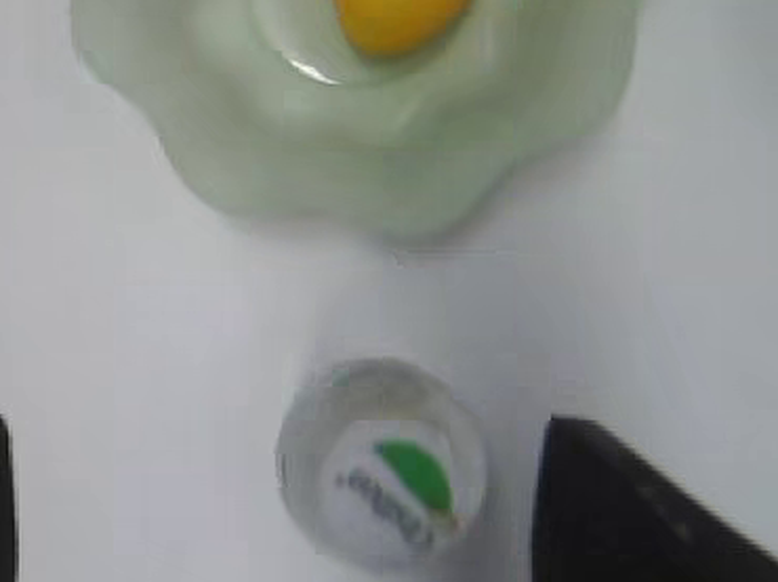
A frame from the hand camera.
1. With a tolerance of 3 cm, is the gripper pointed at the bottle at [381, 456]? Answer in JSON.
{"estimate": false}
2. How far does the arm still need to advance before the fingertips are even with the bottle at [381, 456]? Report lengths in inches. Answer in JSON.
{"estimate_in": 3.6}
